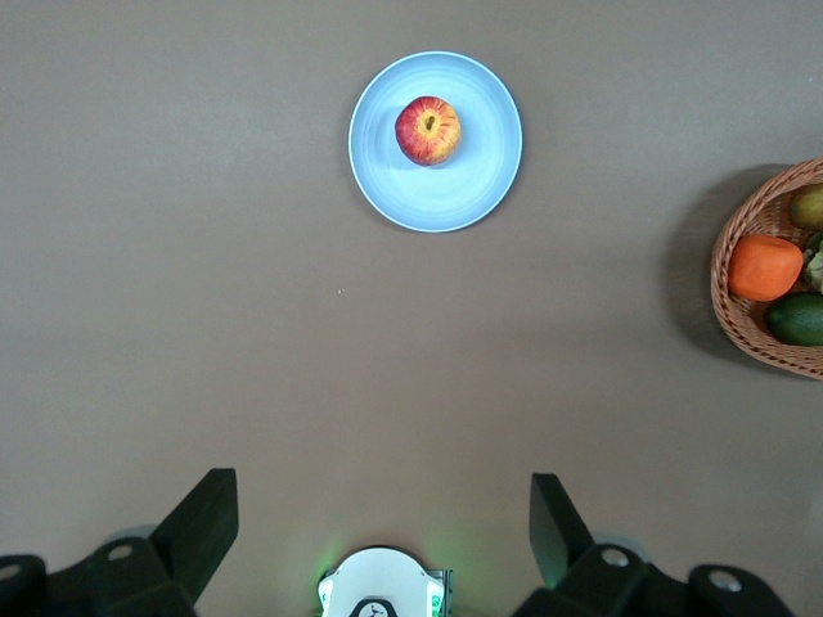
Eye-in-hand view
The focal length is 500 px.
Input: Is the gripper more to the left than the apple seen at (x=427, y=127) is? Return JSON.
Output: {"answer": true}
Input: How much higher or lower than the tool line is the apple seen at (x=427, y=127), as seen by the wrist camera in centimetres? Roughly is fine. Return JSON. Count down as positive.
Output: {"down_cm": -23}
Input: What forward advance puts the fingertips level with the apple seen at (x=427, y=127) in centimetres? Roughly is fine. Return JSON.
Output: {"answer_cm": 39}
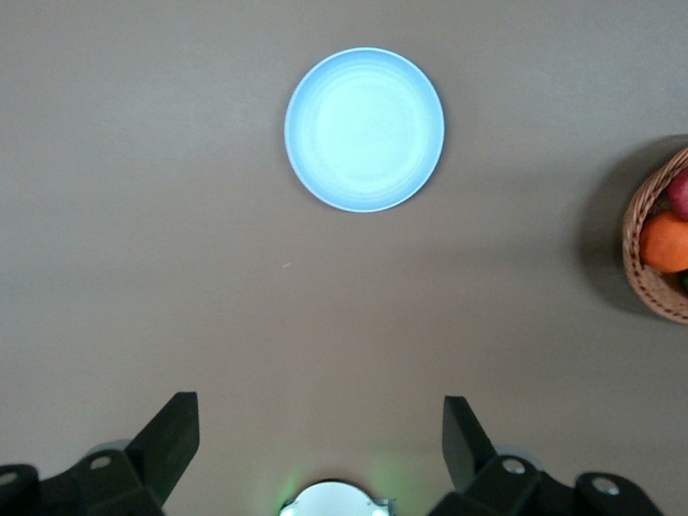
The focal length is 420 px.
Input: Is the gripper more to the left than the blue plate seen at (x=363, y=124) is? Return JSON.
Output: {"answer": true}
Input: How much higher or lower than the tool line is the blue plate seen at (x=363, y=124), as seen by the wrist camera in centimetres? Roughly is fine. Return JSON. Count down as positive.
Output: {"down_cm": -21}
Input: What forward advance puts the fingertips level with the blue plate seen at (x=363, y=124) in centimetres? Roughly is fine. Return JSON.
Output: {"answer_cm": 39}
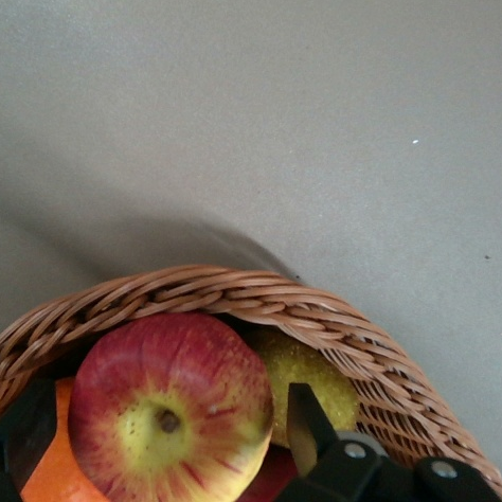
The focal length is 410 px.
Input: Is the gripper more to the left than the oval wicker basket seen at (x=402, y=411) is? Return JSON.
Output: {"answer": true}
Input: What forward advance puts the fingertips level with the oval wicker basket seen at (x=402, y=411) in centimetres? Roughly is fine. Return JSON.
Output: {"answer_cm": 2}
